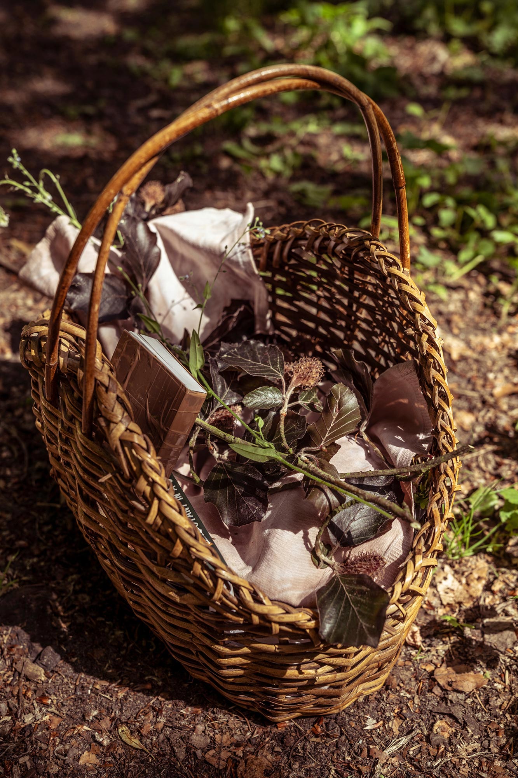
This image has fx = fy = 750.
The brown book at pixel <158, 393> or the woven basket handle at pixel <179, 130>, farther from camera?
the brown book
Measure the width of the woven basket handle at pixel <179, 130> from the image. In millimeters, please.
241 mm
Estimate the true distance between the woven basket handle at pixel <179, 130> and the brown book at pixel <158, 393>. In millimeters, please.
185 mm
